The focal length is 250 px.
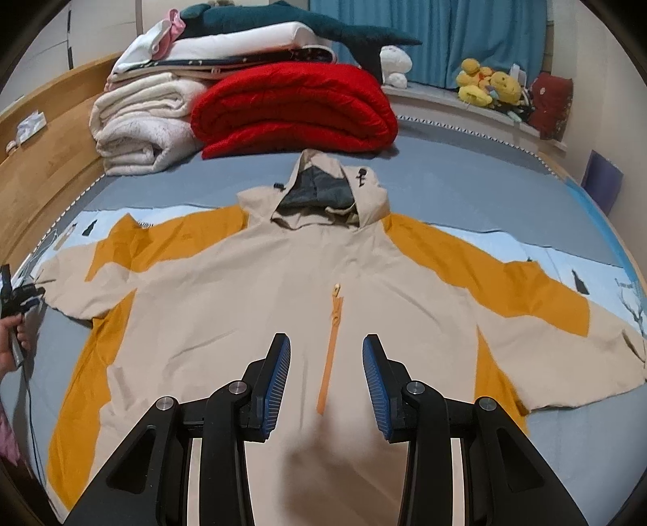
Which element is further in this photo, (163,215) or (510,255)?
(163,215)

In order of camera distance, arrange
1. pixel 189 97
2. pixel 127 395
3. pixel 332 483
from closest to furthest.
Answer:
pixel 332 483, pixel 127 395, pixel 189 97

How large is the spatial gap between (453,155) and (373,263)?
56.6 centimetres

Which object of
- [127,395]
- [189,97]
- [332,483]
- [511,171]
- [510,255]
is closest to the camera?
[332,483]

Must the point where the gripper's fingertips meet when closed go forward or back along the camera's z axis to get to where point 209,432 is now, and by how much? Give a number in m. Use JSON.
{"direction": "back", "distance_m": 0.076}

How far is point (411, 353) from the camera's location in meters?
0.250

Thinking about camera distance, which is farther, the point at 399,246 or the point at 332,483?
the point at 399,246

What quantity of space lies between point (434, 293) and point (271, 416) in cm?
27.9

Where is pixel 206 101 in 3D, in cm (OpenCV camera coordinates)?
(-30.5, -45.0, 48.0)

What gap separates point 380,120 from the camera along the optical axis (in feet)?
1.678

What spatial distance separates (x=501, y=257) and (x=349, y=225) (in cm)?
26.9

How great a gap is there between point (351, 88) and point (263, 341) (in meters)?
0.554

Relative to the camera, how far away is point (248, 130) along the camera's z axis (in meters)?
0.565

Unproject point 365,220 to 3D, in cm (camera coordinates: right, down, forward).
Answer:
(6.0, -7.6, 34.5)

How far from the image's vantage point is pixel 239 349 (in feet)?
0.834

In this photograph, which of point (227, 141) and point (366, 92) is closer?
point (366, 92)

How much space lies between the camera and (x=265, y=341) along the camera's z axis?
25.9 cm

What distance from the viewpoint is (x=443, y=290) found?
0.301 meters

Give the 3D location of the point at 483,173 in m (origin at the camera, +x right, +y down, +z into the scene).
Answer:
(0.458, -0.288, 0.564)

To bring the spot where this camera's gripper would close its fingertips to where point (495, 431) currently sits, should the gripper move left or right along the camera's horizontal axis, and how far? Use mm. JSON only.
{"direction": "right", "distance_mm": 50}

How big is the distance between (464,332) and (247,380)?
26.9 cm

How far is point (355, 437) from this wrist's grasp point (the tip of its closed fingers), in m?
0.138

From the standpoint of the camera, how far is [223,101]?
1.585 ft

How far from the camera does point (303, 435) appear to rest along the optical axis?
0.649 feet

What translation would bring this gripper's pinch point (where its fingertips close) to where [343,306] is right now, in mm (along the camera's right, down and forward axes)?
(22, 2, 162)

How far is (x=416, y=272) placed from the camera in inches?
12.73

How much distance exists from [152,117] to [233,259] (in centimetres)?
67.2
